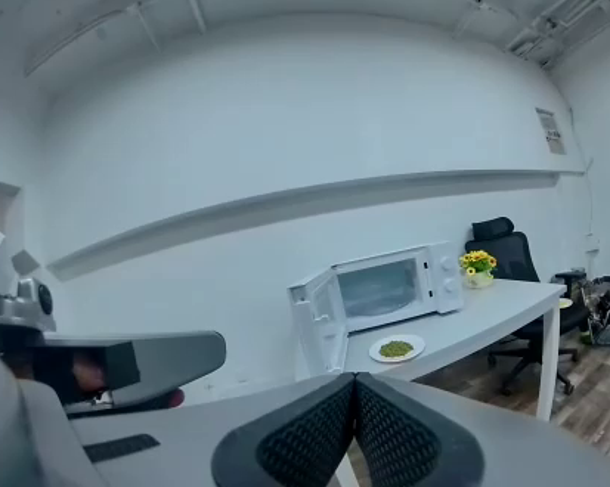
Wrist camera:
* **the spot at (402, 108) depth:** 141 cm
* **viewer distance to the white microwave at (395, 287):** 95 cm
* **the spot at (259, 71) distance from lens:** 144 cm
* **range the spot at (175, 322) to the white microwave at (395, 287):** 147 cm
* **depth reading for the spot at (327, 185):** 143 cm
